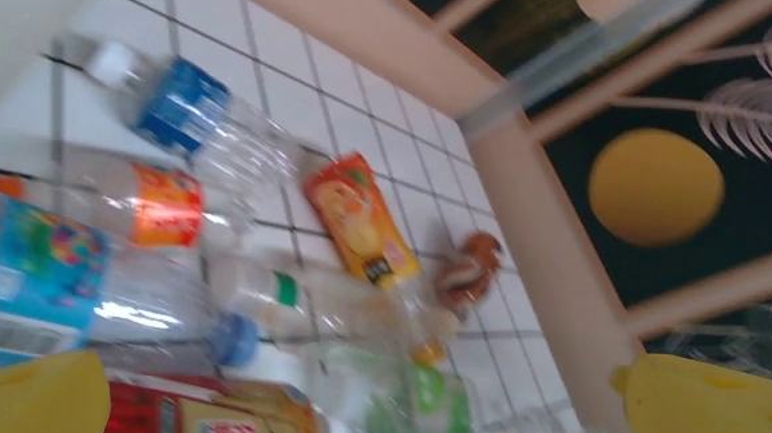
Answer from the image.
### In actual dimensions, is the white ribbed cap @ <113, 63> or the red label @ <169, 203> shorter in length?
the white ribbed cap

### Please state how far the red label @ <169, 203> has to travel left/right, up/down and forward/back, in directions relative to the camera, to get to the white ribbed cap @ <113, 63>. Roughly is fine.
5cm left, 9cm up and 4cm forward

